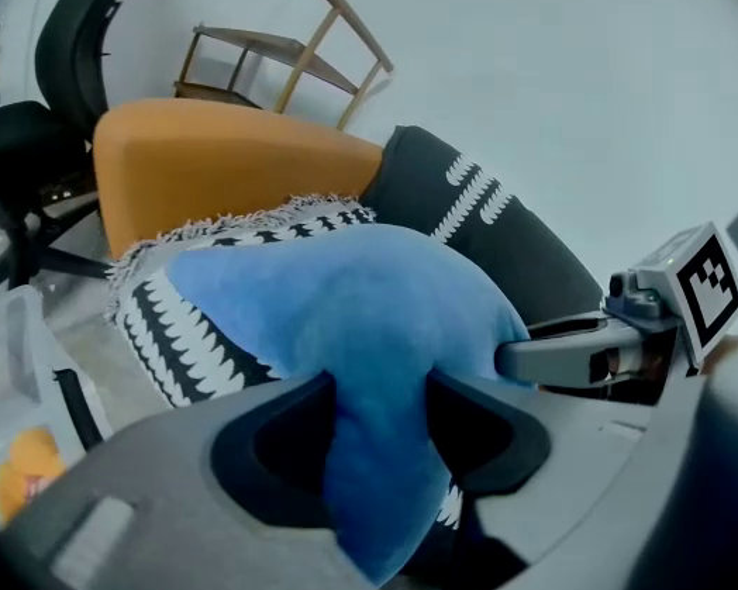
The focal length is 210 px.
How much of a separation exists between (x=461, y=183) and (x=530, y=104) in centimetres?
30.7

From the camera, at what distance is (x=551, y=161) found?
385mm

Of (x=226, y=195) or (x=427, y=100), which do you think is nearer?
(x=226, y=195)

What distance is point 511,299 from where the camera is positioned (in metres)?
0.508

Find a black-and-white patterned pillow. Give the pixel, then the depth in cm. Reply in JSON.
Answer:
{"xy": [199, 335], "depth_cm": 19.2}

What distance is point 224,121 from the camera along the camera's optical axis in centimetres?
17.8

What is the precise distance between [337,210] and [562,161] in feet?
1.984

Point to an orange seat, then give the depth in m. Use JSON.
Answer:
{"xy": [213, 166], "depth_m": 0.197}

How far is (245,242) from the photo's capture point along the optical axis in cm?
27.5

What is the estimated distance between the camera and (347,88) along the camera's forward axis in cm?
41.1

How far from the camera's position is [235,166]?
221mm

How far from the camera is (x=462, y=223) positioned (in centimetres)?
49.7

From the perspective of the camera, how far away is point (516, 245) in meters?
0.466

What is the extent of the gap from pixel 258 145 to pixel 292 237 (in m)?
0.149

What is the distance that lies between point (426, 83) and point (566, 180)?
482 mm

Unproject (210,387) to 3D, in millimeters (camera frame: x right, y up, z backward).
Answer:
(-153, -92, -177)

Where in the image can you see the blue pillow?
[355, 309]

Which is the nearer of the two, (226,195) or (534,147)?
(226,195)

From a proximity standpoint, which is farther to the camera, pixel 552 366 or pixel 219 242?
pixel 219 242

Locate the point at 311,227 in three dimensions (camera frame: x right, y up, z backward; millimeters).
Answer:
(-104, 121, -370)
